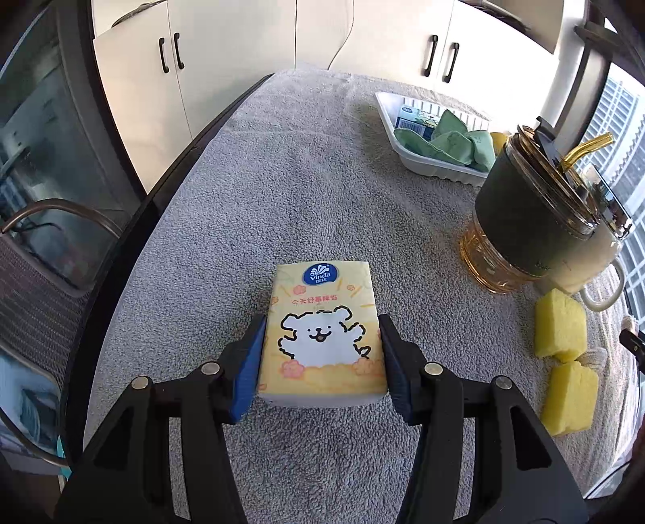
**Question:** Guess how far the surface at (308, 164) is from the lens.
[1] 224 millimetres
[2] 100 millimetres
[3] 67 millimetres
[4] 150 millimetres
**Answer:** 1

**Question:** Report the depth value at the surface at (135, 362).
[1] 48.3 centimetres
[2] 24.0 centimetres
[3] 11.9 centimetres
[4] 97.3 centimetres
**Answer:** 3

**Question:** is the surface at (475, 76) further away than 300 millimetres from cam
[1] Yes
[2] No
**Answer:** 1

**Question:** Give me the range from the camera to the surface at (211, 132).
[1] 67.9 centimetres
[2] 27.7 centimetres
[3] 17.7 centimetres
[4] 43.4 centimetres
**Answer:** 2

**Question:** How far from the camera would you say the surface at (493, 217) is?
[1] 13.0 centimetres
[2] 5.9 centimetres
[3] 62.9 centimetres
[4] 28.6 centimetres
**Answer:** 1

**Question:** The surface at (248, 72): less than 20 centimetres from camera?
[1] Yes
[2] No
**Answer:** 2

